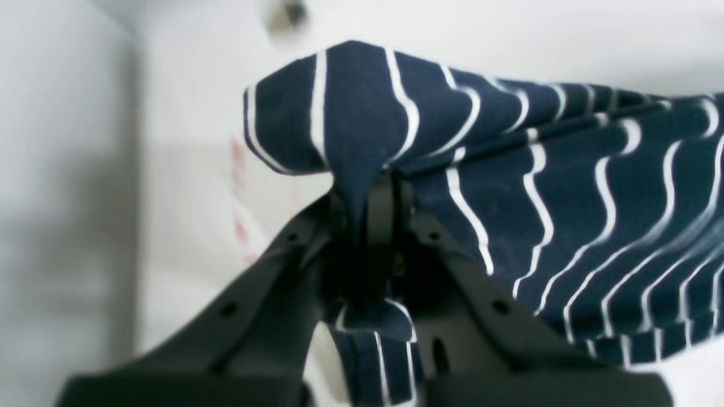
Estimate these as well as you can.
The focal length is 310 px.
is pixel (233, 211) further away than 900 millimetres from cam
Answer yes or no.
No.

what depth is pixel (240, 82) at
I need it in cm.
46.7 centimetres.

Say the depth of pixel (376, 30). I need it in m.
0.420 metres.

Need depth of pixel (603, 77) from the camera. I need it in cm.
32.5 centimetres.

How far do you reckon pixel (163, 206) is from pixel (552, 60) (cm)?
54.4 centimetres.

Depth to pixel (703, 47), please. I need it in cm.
30.2 centimetres.

